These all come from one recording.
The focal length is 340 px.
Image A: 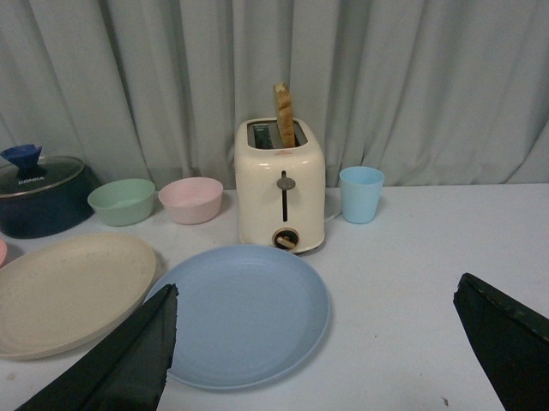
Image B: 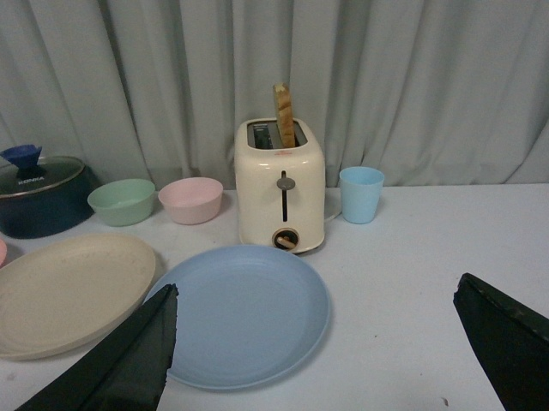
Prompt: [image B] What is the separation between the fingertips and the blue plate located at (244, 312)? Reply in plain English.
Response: The distance separating the blue plate located at (244, 312) from the fingertips is 0.347 metres.

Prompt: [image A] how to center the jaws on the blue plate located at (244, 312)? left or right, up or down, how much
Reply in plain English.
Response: The gripper is lined up with the blue plate located at (244, 312) once it moves 0.046 metres left and 0.255 metres down.

